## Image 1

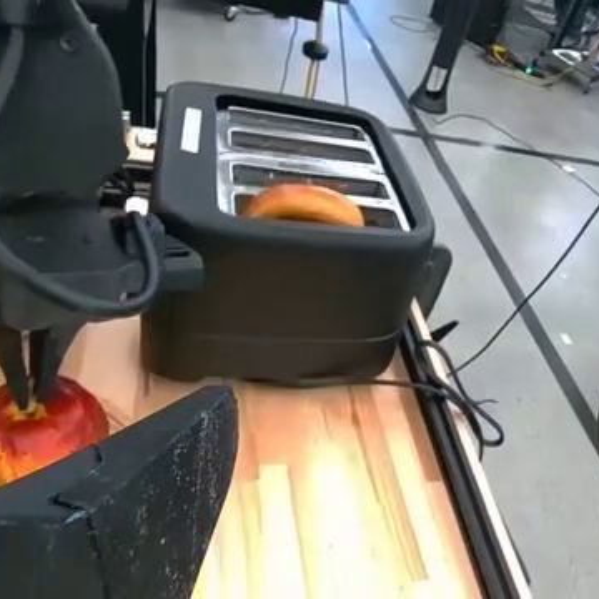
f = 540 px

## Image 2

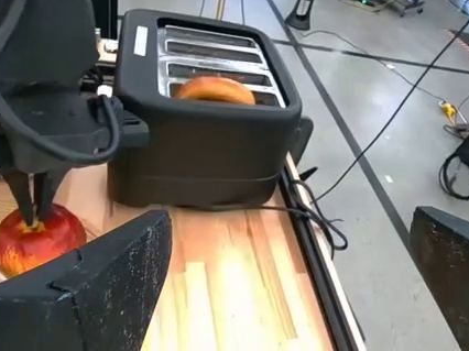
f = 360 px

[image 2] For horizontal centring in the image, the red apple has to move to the right.
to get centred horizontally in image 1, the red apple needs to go right.
